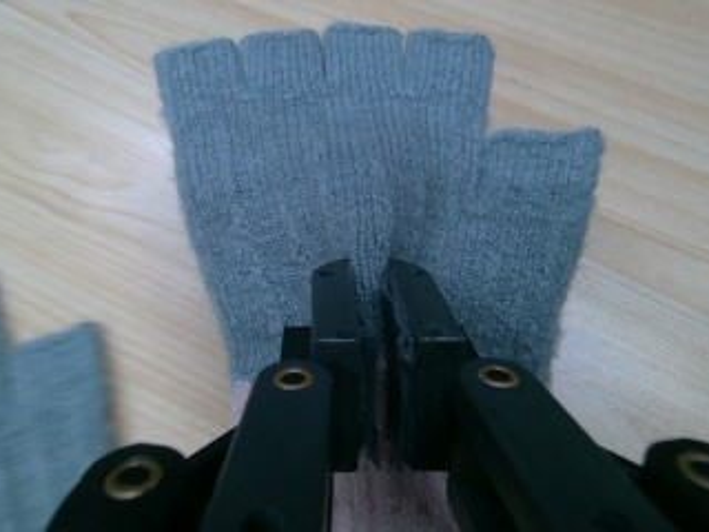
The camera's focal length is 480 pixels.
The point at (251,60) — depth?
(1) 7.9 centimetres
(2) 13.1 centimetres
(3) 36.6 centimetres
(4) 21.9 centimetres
(2)
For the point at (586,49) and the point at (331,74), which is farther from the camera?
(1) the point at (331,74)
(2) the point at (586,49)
(2)
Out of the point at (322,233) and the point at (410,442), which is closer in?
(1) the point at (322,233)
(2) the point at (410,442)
(2)
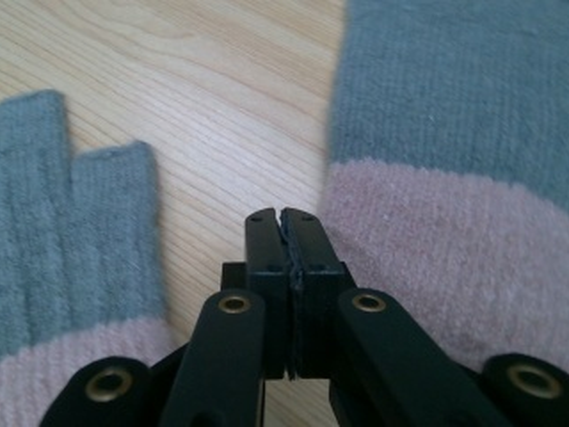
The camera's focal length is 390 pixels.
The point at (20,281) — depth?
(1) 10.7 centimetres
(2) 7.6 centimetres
(1)
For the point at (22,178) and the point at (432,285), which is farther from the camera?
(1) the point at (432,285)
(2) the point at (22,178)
(2)
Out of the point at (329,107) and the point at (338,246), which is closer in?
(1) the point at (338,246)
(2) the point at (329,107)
(1)
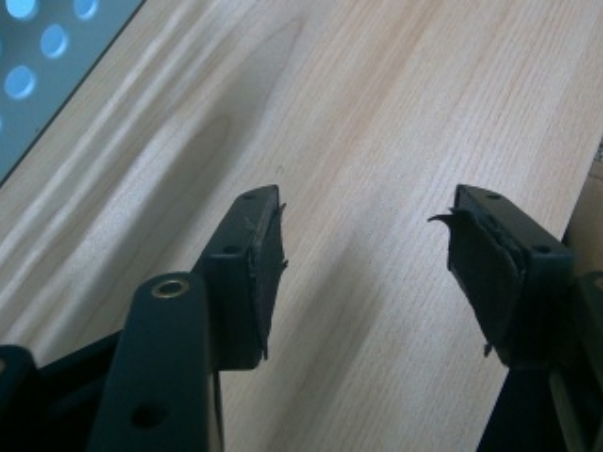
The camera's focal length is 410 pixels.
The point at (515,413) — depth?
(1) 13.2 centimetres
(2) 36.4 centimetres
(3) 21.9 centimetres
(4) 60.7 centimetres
(1)
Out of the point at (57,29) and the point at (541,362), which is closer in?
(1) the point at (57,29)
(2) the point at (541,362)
(2)
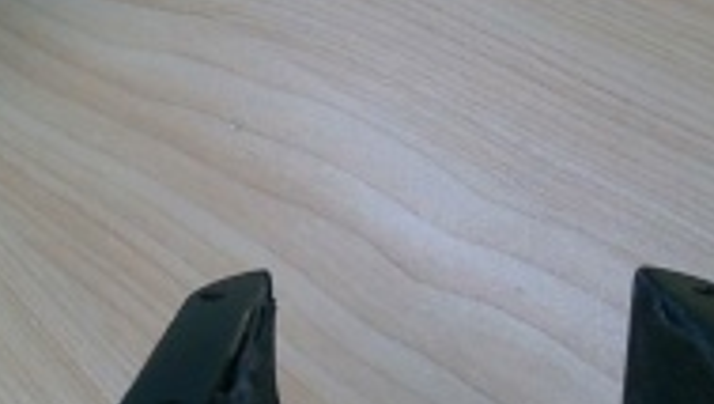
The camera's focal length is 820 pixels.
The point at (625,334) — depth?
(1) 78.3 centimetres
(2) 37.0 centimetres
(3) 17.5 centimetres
(3)
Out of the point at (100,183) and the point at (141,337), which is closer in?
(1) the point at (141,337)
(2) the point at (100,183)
(1)
